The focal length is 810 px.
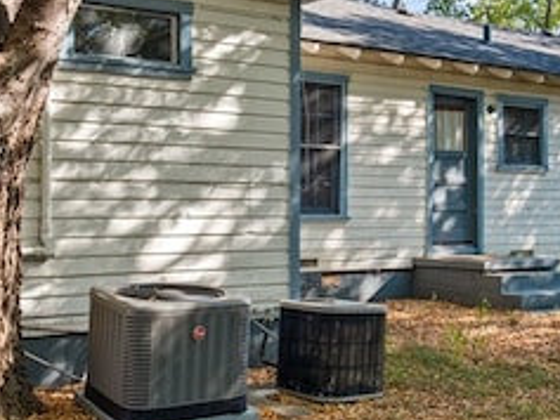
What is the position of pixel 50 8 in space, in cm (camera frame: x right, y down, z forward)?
(-117, -104, 415)

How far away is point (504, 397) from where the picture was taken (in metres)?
5.55

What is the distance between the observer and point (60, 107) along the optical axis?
593cm

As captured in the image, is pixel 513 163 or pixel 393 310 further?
pixel 513 163

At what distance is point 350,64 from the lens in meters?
9.18

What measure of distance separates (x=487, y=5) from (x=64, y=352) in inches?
838

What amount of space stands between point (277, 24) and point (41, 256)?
2.71m

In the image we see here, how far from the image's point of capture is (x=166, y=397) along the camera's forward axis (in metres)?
4.69

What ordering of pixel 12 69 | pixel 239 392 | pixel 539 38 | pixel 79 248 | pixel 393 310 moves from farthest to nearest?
pixel 539 38 > pixel 393 310 > pixel 79 248 > pixel 239 392 > pixel 12 69

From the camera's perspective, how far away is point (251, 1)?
22.0ft

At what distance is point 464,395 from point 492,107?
5811 mm

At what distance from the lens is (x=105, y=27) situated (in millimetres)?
6106

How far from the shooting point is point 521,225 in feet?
35.8

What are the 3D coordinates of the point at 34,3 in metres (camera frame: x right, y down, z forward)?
(-1.25, -1.07, 4.15)

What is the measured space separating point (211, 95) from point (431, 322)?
3.49m

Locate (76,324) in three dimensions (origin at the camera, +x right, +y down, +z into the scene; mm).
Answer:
(-1457, 808, 6118)

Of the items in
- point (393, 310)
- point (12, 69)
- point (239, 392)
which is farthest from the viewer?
point (393, 310)

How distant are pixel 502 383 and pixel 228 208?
2.54 meters

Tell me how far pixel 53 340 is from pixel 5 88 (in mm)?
2392

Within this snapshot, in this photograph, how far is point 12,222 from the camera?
4.42 meters

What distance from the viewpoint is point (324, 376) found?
545 cm

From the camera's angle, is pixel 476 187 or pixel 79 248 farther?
pixel 476 187

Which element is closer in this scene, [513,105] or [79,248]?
[79,248]
